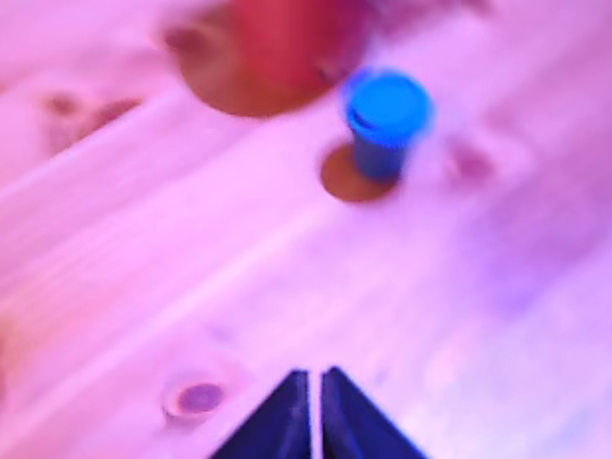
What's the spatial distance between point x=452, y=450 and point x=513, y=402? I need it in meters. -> ~0.031 meters
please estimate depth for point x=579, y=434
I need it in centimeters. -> The camera is 33.7 centimeters from point x=579, y=434.
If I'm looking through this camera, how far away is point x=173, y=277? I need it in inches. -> I'd estimate 14.3 inches.
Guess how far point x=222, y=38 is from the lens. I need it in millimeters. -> That's 435 millimeters.
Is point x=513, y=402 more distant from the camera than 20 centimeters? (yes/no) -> yes
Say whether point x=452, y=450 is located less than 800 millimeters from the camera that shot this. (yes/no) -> yes
